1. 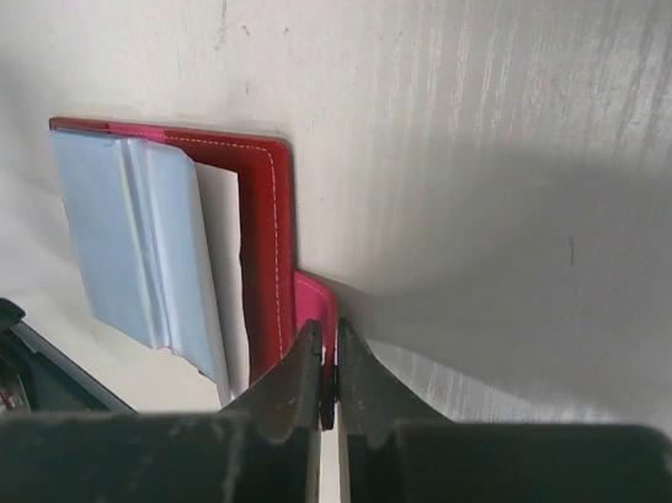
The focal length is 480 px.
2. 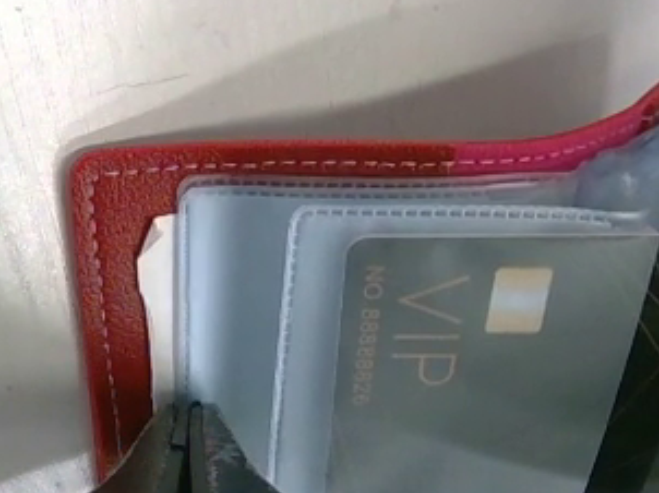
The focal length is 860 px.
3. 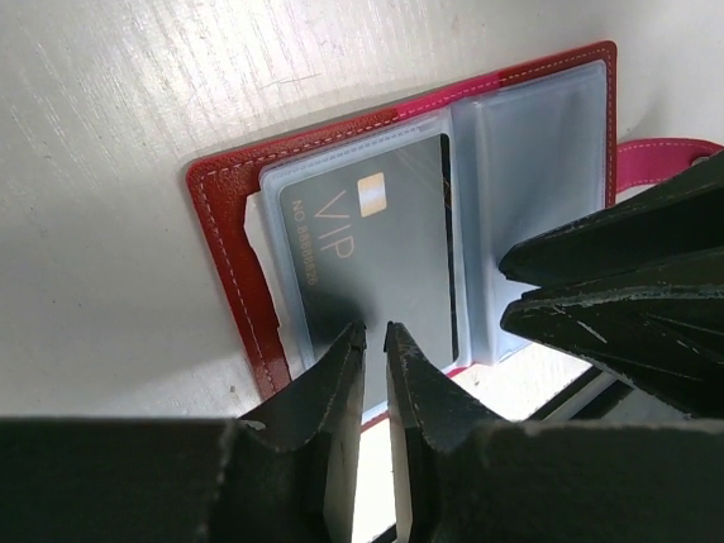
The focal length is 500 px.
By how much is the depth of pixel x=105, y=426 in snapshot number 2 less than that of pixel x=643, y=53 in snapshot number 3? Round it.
6 cm.

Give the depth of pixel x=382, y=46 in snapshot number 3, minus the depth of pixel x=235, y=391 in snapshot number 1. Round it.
-6 cm.

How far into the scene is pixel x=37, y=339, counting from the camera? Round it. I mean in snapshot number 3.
Approx. 11 cm.

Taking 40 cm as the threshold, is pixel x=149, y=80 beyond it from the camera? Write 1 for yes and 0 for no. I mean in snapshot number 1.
0

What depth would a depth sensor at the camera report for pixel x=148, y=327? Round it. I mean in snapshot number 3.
Approx. 13 cm.

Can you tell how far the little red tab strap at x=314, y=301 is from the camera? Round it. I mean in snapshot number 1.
Approx. 15 cm.

